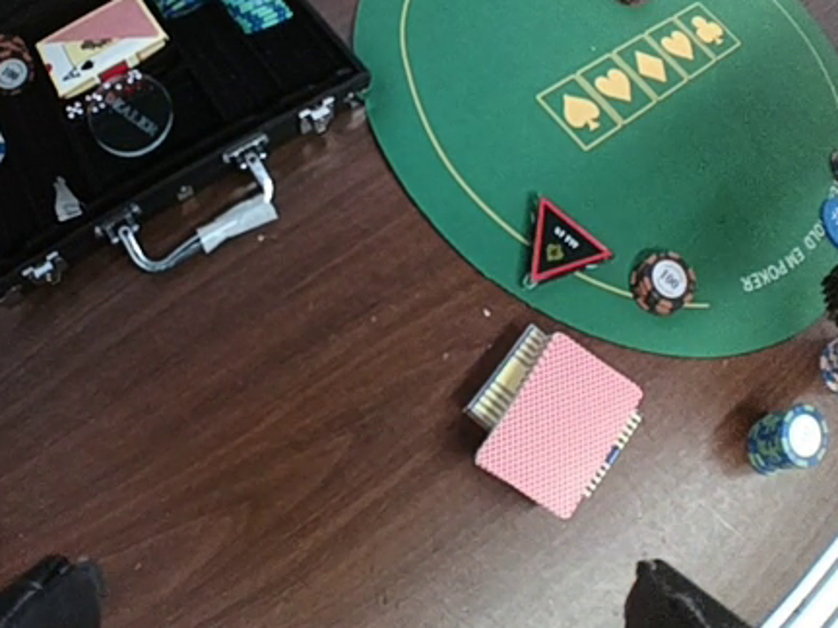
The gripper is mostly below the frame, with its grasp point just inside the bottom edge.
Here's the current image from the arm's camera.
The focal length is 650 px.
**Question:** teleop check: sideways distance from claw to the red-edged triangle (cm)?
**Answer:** right by 13.8

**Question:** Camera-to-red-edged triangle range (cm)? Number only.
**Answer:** 40.9

